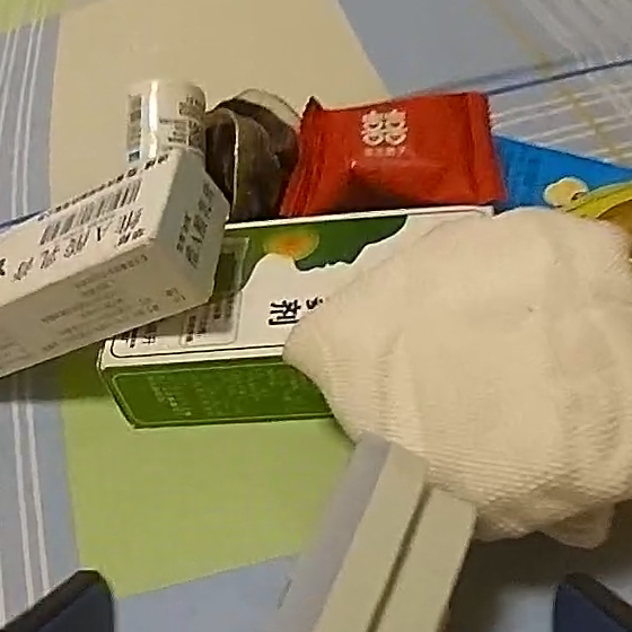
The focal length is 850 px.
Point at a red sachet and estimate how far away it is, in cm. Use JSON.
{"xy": [424, 149], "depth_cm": 25.5}
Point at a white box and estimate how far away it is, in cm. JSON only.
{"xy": [123, 255], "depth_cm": 20.8}
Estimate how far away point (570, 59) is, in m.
0.344
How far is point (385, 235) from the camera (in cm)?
24.8
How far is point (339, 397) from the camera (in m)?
0.203
